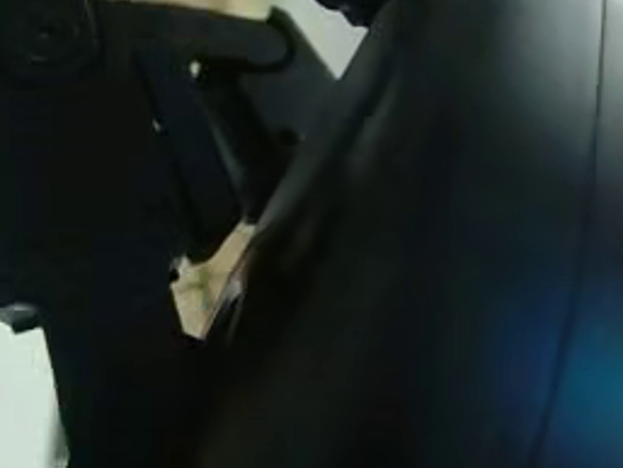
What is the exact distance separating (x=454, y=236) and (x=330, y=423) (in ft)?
0.06

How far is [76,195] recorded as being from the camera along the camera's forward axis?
7.3 cm

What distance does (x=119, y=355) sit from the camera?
2.86 inches

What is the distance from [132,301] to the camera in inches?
2.89

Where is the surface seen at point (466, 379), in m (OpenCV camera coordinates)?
(0.011, 0.010, 0.059)

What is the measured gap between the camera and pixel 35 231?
0.07 meters

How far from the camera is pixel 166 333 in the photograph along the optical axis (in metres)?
0.07

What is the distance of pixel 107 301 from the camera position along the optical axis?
0.07 metres

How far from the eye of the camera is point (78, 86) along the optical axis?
0.07 m

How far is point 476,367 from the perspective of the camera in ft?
0.19

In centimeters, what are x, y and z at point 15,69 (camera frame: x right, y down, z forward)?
(-3.1, -1.7, 7.3)

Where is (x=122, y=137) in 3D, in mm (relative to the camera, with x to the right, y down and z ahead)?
(-20, -10, 75)

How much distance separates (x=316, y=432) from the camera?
0.194ft
